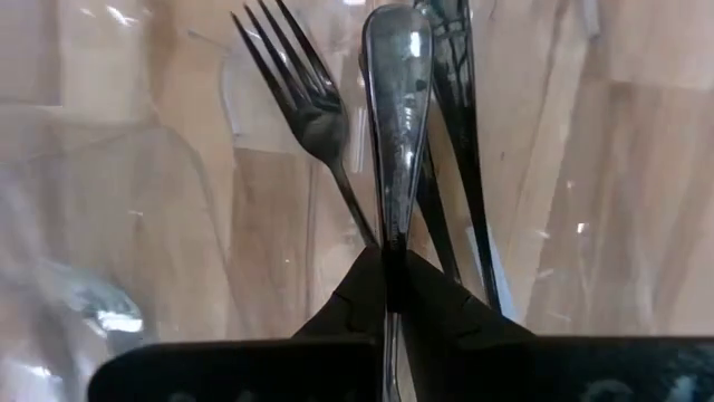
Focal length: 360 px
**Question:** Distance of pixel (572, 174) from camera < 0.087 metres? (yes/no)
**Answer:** no

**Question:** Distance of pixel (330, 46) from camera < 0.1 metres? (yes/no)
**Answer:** no

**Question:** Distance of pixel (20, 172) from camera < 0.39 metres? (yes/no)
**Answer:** yes

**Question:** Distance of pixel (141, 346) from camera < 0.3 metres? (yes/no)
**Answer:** yes

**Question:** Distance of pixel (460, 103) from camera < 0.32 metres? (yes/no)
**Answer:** yes

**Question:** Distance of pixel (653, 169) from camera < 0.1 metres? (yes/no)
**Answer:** no

